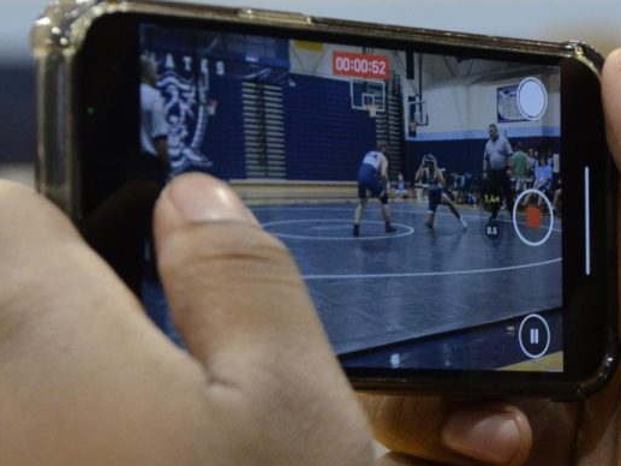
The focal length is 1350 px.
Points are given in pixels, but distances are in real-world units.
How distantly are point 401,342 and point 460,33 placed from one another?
189 millimetres

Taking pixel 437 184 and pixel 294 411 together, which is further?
pixel 437 184

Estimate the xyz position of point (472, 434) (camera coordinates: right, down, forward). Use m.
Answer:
(0.10, 0.12, 0.82)

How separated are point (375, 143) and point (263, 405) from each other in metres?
0.31

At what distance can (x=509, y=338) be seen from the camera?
82cm

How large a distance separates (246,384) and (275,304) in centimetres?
4

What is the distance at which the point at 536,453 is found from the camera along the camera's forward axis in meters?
0.87

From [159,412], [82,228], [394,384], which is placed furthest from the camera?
[394,384]

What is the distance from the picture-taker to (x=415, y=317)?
772mm

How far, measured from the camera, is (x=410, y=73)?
778 millimetres

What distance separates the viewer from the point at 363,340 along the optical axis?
29.2 inches

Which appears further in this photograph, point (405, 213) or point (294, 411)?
point (405, 213)

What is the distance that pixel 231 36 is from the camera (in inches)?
27.9

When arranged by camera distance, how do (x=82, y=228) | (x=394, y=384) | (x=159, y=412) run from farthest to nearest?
(x=394, y=384) → (x=82, y=228) → (x=159, y=412)

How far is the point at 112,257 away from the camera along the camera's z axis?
0.63 m

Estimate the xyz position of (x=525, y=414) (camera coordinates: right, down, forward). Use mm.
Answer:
(136, 115, 848)

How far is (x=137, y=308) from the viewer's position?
1.69 ft

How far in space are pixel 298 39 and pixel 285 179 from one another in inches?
3.2

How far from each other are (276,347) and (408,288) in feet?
0.92

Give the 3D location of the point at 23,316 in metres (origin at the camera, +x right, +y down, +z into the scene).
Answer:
(-0.11, 0.03, 0.51)

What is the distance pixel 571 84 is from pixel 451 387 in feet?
0.68

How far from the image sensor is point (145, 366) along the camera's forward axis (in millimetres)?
487
